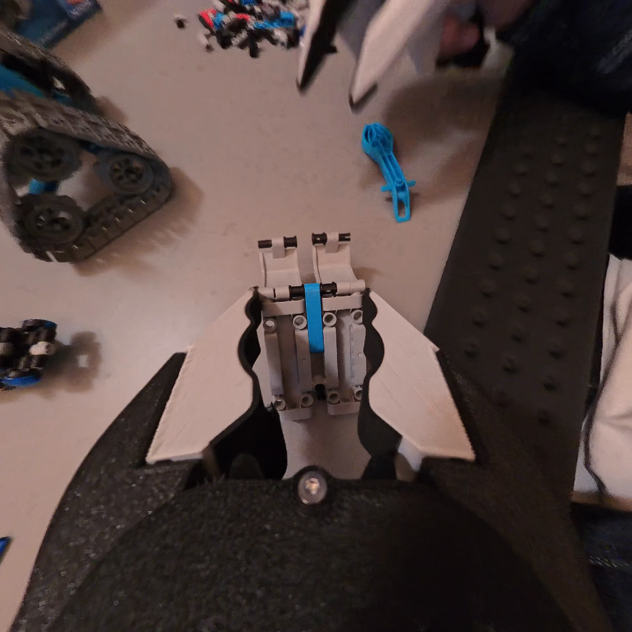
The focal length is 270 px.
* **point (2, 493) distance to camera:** 6.4 in
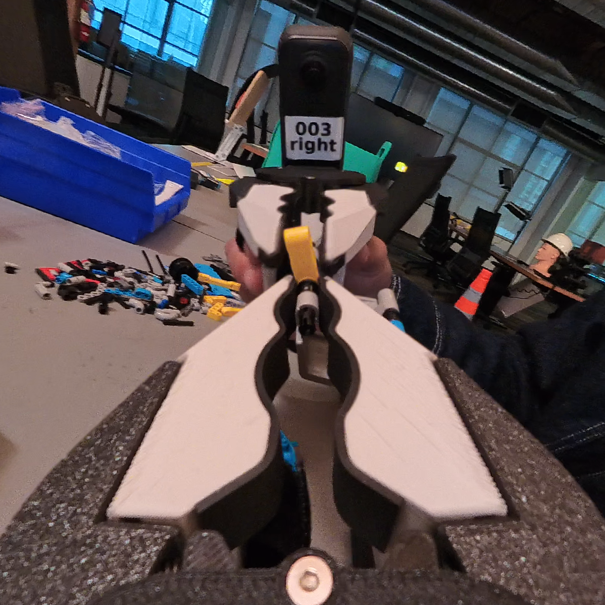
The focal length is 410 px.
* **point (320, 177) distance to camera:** 10.1 in
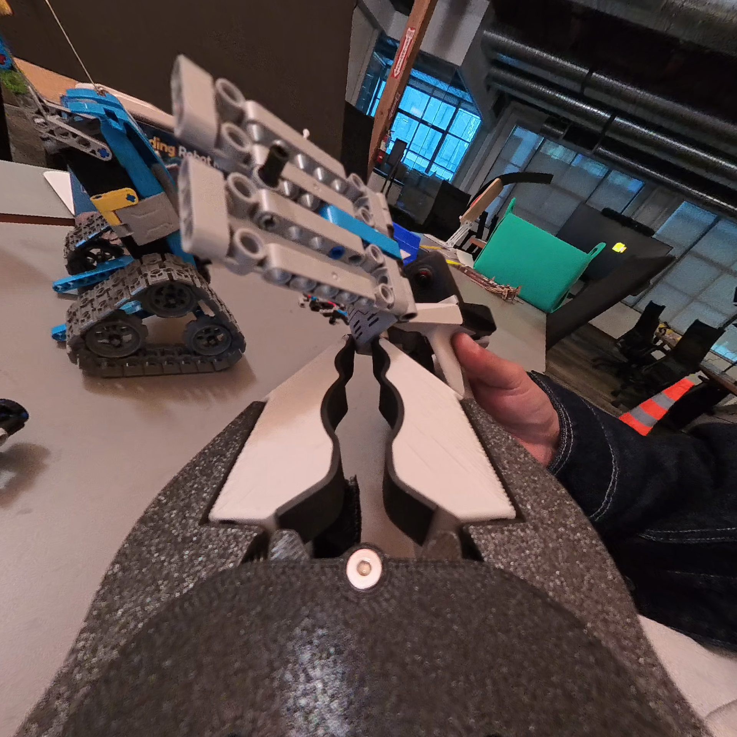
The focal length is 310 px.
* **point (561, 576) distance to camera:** 2.1 in
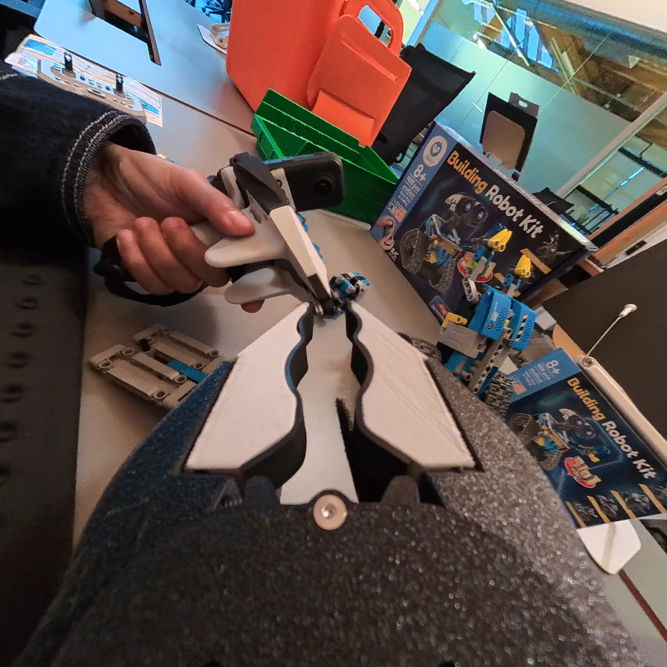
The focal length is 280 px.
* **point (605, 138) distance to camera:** 119.2 in
